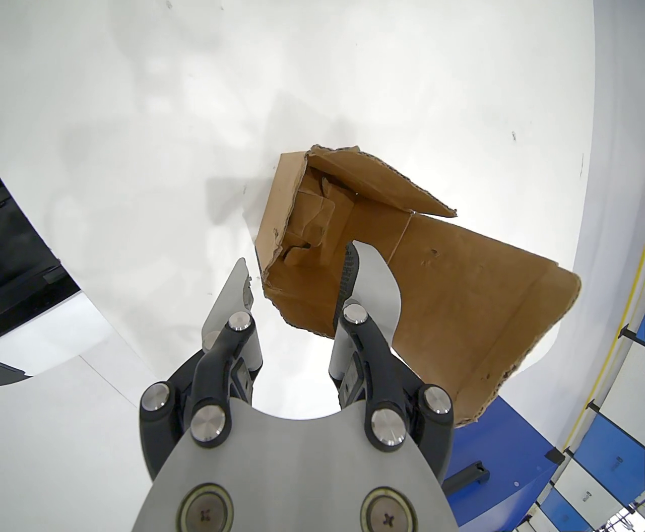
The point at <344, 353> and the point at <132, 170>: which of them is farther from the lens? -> The more distant is the point at <132, 170>.
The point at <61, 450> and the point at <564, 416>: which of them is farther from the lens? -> The more distant is the point at <564, 416>.
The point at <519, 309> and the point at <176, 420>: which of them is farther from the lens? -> The more distant is the point at <519, 309>.
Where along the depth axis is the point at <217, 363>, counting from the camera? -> Approximately 7.2 cm.
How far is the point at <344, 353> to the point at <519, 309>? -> Somewhere around 6.8 cm.
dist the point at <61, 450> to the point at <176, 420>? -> It's about 169.8 cm.
